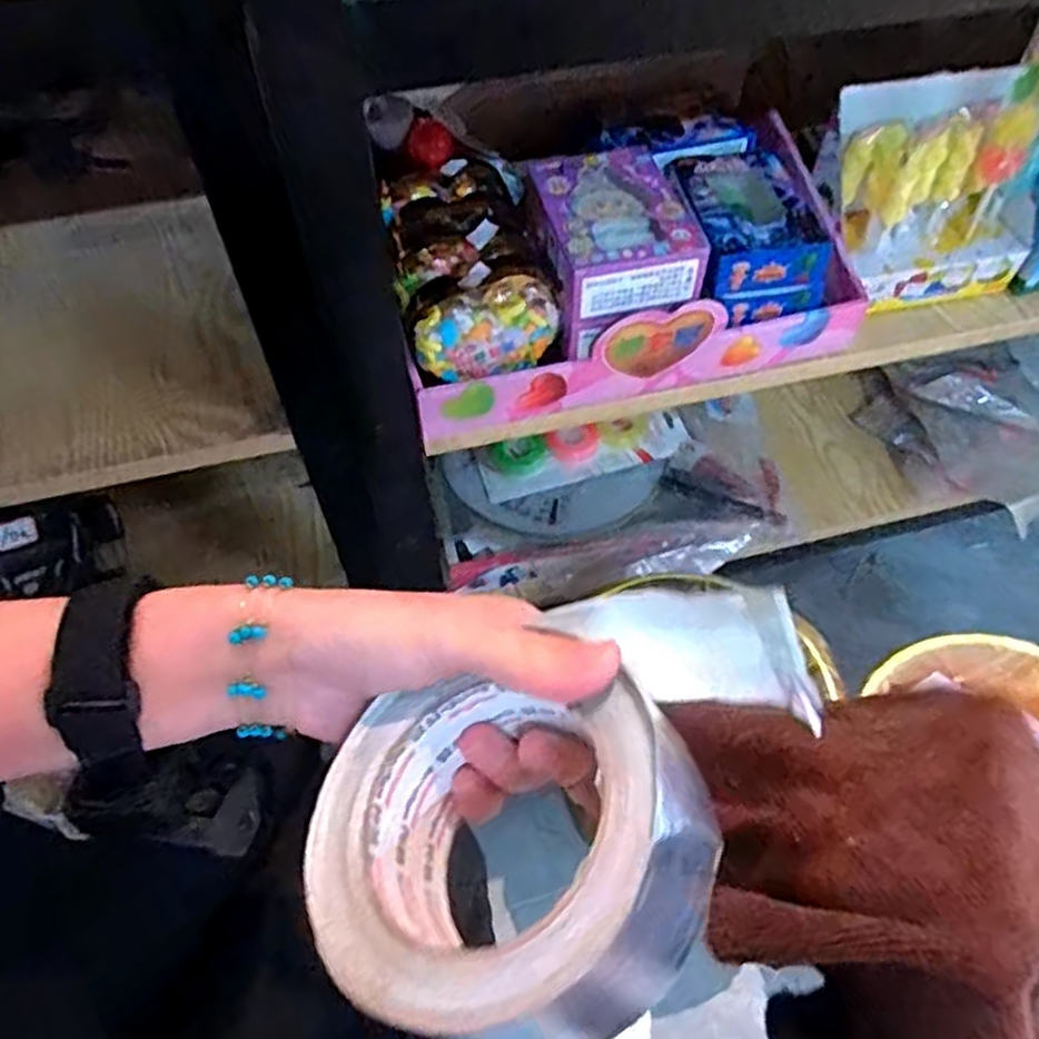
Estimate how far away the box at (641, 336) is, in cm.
55.1
